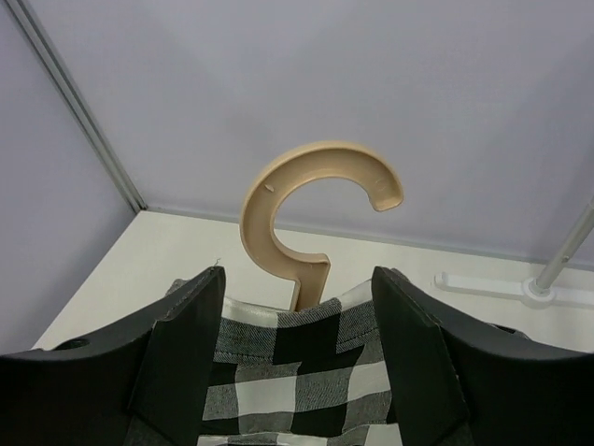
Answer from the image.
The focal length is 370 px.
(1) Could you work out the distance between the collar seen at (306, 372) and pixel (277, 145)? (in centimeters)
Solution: Around 59.9 cm
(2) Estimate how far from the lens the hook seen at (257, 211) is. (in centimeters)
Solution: Around 16.6 cm
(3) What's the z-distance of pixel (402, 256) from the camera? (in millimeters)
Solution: Around 811 mm
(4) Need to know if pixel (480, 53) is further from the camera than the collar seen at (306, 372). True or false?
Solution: True
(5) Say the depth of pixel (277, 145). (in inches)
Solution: Around 29.8 in
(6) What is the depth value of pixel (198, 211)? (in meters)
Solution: Around 0.990 m
